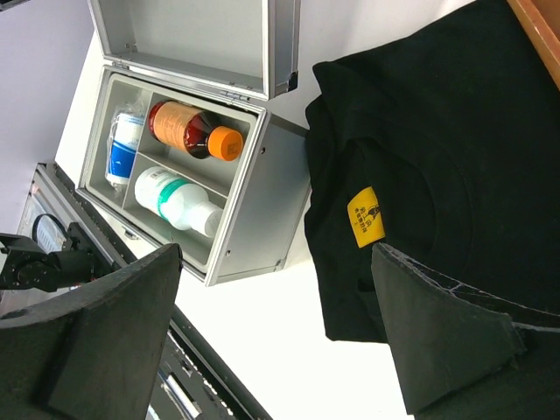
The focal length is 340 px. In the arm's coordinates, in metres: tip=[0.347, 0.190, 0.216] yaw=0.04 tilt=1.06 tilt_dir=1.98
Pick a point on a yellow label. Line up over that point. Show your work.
Yellow label: pixel (366, 216)
Going straight down, the gripper lands at: (383, 241)
Offset right in the picture: about -0.013 m
Offset up in the picture: about 0.022 m
Picture right, in the arm's axes = (cos(yaw), sin(yaw)) = (cos(0.04), sin(0.04)) = (0.999, 0.040)
Picture up, in the arm's axes = (-sin(yaw), cos(yaw)) = (-0.040, 0.999)
Move = offset right * picture right + offset up * picture up = -0.013 * (0.999, 0.040) + 0.022 * (-0.040, 0.999) = (-0.014, 0.021) m
New position = tip + move = (0.347, 0.190) + (-0.014, 0.021) = (0.333, 0.211) m
Length of the move = sqrt((-0.014)^2 + 0.021^2) = 0.025 m
Lined up to begin with (within 0.02 m)? 0.025 >= 0.02, so no
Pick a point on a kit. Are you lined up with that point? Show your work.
Kit: pixel (254, 210)
Going straight down, the gripper lands at: (383, 241)
Offset right in the picture: about -0.097 m
Offset up in the picture: about 0.028 m
Picture right, in the arm's axes = (cos(yaw), sin(yaw)) = (cos(0.04), sin(0.04)) = (0.999, 0.040)
Picture up, in the arm's axes = (-sin(yaw), cos(yaw)) = (-0.040, 0.999)
Move = offset right * picture right + offset up * picture up = -0.097 * (0.999, 0.040) + 0.028 * (-0.040, 0.999) = (-0.098, 0.024) m
New position = tip + move = (0.347, 0.190) + (-0.098, 0.024) = (0.249, 0.214) m
Length of the move = sqrt((-0.098)^2 + 0.024^2) = 0.101 m
Lined up (within 0.02 m)? 0.101 >= 0.02, so no
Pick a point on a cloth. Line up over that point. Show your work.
Cloth: pixel (420, 157)
Going straight down, the gripper lands at: (383, 241)
Offset right in the picture: about 0.030 m
Offset up in the picture: about 0.070 m
Picture right, in the arm's axes = (cos(yaw), sin(yaw)) = (cos(0.04), sin(0.04)) = (0.999, 0.040)
Picture up, in the arm's axes = (-sin(yaw), cos(yaw)) = (-0.040, 0.999)
Move = offset right * picture right + offset up * picture up = 0.030 * (0.999, 0.040) + 0.070 * (-0.040, 0.999) = (0.027, 0.071) m
New position = tip + move = (0.347, 0.190) + (0.027, 0.071) = (0.374, 0.261) m
Length of the move = sqrt(0.027^2 + 0.071^2) = 0.076 m
Lined up to begin with (within 0.02 m)? 0.076 >= 0.02, so no
